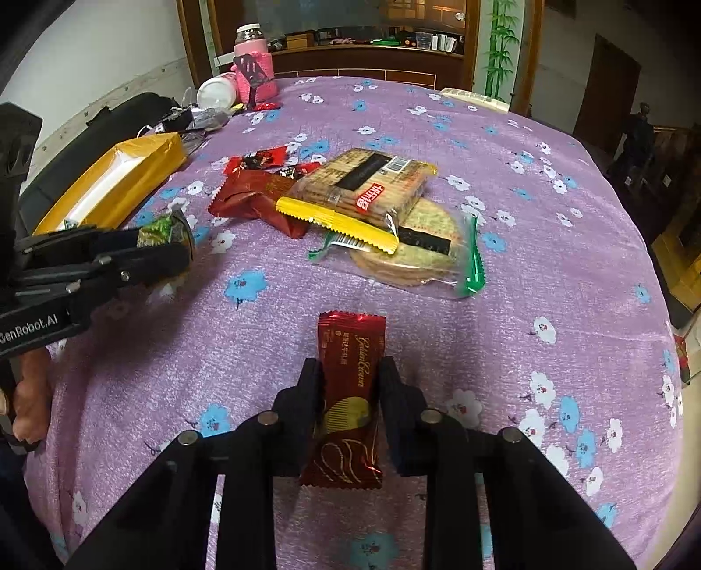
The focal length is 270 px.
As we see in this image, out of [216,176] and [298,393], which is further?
[216,176]

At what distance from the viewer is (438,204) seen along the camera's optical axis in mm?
197

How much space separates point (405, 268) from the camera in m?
0.144

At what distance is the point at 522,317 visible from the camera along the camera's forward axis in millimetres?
139

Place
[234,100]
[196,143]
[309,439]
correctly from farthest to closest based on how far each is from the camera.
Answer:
[234,100] → [196,143] → [309,439]

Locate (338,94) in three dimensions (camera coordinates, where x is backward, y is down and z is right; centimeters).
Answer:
(-39.1, -36.7, -1.8)

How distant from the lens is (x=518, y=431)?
0.212 feet

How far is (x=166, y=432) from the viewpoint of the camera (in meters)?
0.106

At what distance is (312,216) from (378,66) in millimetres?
1096

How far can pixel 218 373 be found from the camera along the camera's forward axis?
0.127 metres

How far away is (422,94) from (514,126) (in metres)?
0.181

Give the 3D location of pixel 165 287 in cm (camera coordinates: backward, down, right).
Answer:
(-16.2, -0.6, -13.2)

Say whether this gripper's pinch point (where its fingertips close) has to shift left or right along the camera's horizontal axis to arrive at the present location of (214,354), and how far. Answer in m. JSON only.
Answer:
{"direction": "left", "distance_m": 0.075}

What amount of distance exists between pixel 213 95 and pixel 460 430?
60.8cm

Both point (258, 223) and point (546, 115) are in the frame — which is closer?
point (258, 223)

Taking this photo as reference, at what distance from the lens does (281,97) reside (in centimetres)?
41.5

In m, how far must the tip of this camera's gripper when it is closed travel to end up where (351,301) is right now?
0.040

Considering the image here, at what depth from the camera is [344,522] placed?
0.279 ft

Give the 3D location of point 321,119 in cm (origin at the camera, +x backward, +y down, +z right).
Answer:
(-31.7, -24.5, -3.8)

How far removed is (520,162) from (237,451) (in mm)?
373

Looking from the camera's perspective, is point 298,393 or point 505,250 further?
point 505,250

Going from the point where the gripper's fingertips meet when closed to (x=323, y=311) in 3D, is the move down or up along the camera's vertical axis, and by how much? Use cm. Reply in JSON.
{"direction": "up", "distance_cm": 2.8}

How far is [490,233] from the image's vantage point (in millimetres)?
181

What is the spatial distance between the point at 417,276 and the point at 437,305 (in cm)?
2.1

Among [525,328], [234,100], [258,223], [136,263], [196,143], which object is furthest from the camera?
[234,100]

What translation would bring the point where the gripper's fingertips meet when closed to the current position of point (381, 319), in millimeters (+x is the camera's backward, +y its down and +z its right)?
(-10, -24, 16)

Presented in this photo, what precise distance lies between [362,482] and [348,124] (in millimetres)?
369
